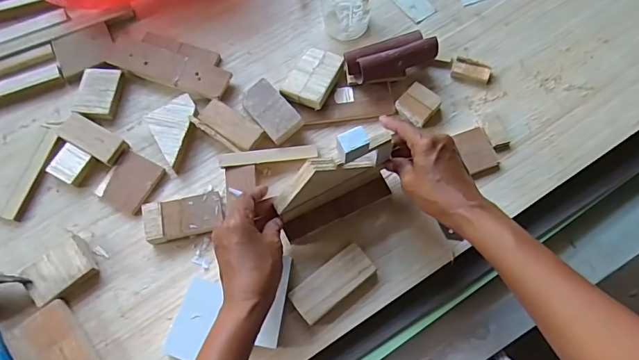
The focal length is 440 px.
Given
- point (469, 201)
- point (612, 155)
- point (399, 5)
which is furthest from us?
point (399, 5)

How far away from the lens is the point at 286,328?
455mm

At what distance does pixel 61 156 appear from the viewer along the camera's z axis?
20.45 inches

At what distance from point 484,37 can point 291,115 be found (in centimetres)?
27.4

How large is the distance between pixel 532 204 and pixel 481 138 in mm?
93

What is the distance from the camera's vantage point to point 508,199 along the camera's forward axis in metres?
0.497

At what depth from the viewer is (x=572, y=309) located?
319 millimetres

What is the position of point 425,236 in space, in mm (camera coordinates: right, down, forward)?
(116, 62, 486)

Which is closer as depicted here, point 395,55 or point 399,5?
point 395,55

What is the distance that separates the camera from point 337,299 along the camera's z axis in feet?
1.490

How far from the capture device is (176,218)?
48.7 cm

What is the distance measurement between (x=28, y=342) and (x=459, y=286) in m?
0.452

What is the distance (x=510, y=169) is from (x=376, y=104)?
0.173m

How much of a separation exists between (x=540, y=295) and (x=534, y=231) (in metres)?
0.186

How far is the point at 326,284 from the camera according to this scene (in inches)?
18.12

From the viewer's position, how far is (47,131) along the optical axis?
1.774 feet

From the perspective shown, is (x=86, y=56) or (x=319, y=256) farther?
(x=86, y=56)

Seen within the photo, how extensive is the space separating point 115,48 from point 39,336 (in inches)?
13.71

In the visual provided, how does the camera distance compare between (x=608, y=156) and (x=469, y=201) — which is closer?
(x=469, y=201)

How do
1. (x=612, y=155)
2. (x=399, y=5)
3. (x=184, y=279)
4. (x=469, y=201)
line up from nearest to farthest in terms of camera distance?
(x=469, y=201)
(x=184, y=279)
(x=612, y=155)
(x=399, y=5)

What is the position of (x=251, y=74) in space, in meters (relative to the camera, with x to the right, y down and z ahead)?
(-0.087, -0.136, 0.571)

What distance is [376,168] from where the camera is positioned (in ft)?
1.567

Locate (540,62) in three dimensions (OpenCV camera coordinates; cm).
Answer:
(27.8, -14.8, 55.7)
